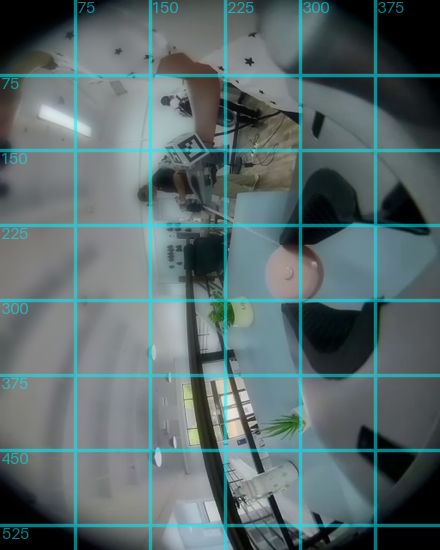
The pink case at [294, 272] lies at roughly 0.09 metres from the camera.
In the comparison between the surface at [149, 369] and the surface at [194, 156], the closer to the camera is the surface at [194, 156].
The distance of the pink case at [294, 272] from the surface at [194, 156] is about 0.34 metres.
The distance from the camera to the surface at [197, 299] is 3.18 metres.
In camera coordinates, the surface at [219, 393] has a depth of 4.23 metres.
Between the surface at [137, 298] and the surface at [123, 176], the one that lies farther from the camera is the surface at [137, 298].
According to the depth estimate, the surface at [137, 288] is 3.63 metres from the camera.
